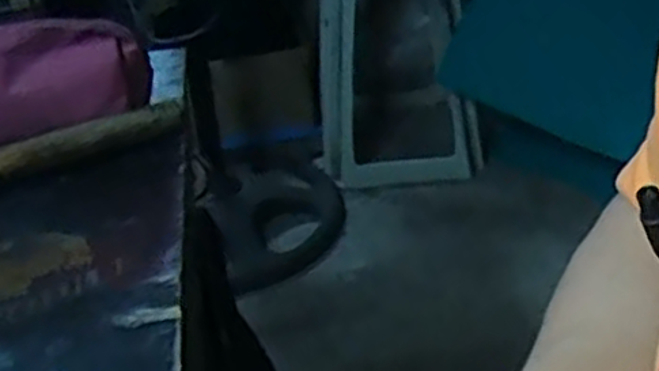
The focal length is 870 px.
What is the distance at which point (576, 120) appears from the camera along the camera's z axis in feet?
5.508

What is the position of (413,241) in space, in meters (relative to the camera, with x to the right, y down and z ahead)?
(0.161, 0.106, 1.658)

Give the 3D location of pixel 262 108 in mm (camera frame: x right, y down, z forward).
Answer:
(-139, -166, 1889)

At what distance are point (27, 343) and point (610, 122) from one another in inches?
57.12

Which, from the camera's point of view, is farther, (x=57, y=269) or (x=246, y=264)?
(x=246, y=264)

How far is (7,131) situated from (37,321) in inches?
6.40

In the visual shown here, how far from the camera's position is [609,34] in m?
1.656

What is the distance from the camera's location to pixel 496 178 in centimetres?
176.8

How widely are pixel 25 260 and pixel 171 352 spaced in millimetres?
117

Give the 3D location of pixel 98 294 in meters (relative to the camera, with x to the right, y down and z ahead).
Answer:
(-0.112, 0.053, 0.448)

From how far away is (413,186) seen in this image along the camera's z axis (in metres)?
1.774

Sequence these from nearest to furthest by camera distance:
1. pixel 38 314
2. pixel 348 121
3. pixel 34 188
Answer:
pixel 38 314
pixel 34 188
pixel 348 121

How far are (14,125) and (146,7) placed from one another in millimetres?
1548

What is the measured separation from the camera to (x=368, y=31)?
5.779 feet

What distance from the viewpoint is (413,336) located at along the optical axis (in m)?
1.475

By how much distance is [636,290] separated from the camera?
347 mm

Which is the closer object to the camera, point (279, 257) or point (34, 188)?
point (34, 188)

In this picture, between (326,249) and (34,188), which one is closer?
(34,188)

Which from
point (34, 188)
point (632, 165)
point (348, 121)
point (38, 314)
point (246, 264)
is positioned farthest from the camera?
point (348, 121)

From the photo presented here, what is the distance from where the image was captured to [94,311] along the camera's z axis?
43.6 cm

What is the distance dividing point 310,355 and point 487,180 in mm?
556

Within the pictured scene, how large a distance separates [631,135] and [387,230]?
0.519m

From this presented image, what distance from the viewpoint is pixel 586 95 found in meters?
1.670
